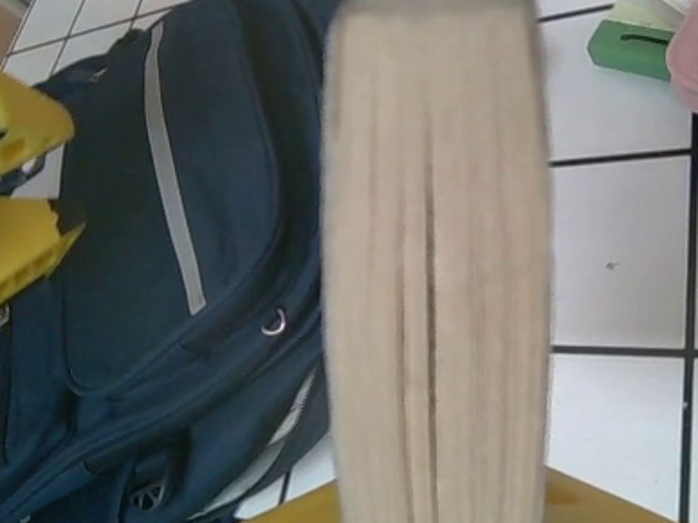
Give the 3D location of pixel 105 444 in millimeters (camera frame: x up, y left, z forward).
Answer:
(-90, 119, 371)

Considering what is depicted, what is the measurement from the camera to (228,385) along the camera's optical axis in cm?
35.1

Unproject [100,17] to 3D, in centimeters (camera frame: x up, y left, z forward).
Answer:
(24.0, 24.2, 72.0)

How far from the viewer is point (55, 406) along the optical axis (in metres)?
0.39

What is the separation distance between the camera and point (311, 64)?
0.39 m

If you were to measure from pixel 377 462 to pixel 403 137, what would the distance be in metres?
0.02

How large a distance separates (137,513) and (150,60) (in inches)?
10.05

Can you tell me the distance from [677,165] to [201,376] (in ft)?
0.82

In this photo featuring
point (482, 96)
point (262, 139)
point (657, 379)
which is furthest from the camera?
point (262, 139)

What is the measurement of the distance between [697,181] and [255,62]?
0.793 ft

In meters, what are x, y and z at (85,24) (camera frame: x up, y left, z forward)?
(0.235, 0.259, 0.730)

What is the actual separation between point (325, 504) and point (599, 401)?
0.25 meters

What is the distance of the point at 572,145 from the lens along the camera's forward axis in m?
0.36

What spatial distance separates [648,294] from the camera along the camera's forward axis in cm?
31.1

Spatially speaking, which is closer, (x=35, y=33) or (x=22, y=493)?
(x=22, y=493)

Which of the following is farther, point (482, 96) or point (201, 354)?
point (201, 354)

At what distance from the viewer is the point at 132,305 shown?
1.211ft

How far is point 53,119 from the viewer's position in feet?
0.98

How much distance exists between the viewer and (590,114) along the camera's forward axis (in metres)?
0.36

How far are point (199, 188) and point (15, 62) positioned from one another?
517 millimetres

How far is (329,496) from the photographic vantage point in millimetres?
81

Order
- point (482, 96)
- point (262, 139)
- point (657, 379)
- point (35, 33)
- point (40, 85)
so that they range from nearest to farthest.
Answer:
point (482, 96)
point (657, 379)
point (262, 139)
point (40, 85)
point (35, 33)

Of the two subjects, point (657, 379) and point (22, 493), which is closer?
point (657, 379)
